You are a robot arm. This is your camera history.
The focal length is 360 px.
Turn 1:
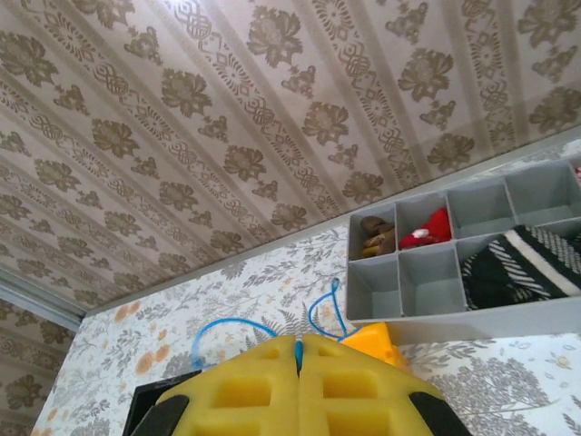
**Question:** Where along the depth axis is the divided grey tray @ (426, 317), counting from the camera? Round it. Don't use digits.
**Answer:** thirteen inches

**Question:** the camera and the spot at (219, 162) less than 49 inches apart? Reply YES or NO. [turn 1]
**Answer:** YES

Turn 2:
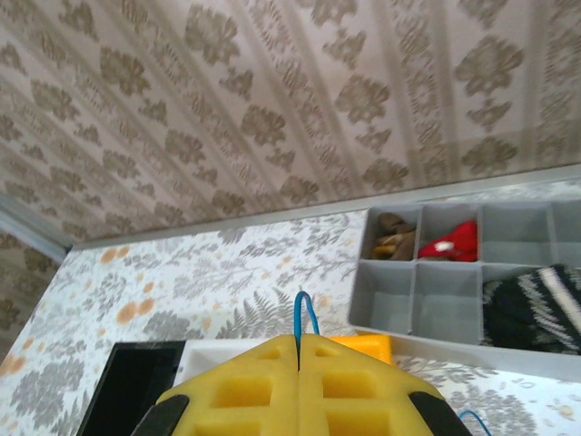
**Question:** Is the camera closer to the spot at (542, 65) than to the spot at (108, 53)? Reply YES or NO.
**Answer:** YES

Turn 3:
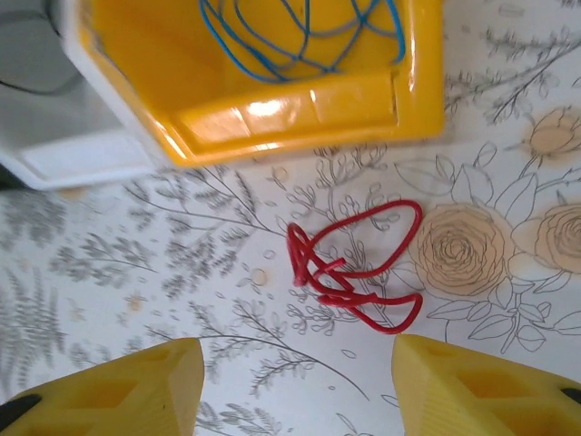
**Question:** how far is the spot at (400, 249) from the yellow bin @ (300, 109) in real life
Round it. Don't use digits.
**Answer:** three inches

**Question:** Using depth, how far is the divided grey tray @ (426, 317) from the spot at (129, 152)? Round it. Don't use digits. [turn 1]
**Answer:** nineteen inches

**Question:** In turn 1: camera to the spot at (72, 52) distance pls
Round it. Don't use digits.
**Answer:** seventeen inches

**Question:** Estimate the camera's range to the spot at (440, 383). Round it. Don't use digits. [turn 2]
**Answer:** fourteen inches

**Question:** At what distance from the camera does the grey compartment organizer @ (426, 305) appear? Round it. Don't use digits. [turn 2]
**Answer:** sixteen inches

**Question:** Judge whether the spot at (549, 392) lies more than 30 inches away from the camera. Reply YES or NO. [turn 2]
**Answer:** NO

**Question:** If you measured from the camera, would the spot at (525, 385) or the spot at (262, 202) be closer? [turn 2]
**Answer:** the spot at (525, 385)

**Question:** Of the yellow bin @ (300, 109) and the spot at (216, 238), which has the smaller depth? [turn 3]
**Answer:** the yellow bin @ (300, 109)

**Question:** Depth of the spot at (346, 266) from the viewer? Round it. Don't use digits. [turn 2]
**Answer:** nineteen inches

